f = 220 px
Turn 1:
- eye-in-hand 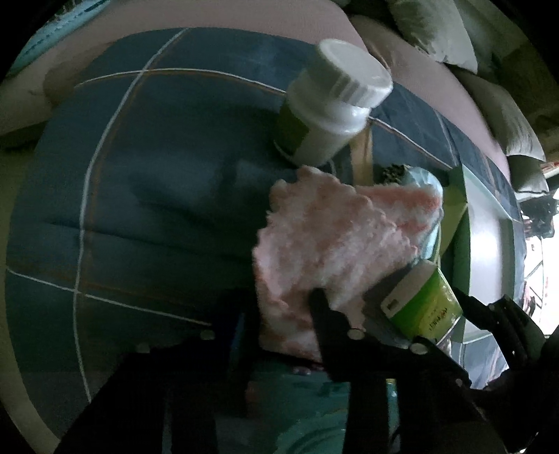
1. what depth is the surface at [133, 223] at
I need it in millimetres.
122 mm
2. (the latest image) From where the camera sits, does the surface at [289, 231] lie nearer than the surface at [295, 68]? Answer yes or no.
yes
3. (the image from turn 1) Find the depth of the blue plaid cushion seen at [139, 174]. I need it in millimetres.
126 mm
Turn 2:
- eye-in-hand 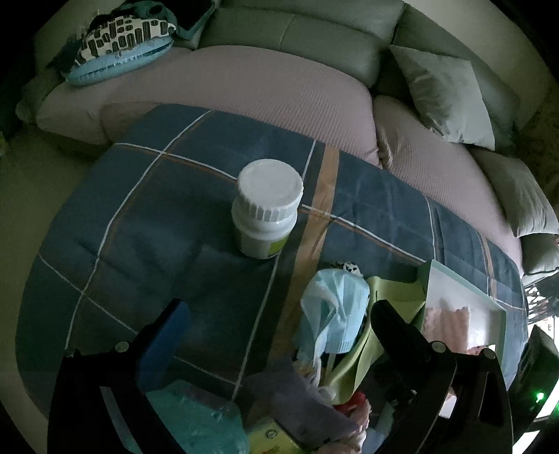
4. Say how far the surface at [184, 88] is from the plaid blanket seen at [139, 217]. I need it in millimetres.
371 mm
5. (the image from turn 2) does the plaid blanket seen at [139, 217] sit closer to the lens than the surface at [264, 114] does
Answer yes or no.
yes
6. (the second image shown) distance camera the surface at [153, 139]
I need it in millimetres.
265 mm
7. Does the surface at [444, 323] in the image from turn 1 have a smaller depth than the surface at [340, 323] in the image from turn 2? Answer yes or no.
yes
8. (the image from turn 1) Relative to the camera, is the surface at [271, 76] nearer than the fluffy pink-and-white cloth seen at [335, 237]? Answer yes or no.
no
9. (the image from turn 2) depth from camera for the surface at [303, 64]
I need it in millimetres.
534 mm
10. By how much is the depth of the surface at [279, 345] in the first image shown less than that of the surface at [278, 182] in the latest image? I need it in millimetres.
50 mm
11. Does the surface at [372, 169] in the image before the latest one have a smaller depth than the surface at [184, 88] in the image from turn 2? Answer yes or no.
yes
